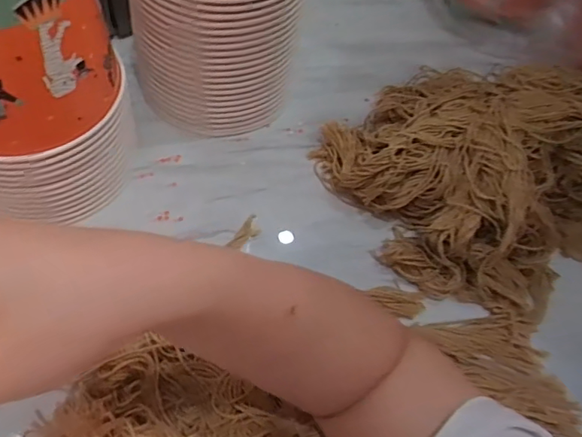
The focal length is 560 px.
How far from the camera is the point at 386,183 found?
0.49 m

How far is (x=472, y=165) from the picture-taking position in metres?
0.48

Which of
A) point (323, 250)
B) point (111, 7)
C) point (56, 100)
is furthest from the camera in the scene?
point (111, 7)

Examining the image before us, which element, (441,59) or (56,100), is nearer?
(56,100)

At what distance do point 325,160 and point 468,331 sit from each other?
0.20m

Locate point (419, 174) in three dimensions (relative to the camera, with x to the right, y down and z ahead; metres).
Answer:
(0.111, -0.039, 0.498)

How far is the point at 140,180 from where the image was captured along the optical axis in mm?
513

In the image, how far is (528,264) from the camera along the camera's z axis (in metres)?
0.49

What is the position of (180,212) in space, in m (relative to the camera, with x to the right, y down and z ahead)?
(-0.101, -0.006, 0.502)

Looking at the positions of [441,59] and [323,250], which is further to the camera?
[441,59]

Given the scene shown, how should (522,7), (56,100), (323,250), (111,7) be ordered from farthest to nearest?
(522,7) > (111,7) > (323,250) > (56,100)

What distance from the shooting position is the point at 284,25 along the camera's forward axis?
478 mm

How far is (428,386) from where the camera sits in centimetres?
35.0

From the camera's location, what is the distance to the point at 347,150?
0.53 meters

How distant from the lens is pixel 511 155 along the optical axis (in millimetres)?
479

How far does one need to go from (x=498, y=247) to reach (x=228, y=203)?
0.23 metres

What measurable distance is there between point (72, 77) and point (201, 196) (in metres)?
0.18

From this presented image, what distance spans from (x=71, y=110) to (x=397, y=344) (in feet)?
0.91

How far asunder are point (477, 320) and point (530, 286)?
0.06 m

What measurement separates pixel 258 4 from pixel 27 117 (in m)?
0.20

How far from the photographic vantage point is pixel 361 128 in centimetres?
56.2

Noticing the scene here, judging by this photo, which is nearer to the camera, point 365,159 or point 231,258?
point 231,258

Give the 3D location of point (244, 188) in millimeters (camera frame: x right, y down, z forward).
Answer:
(-45, -29, 523)
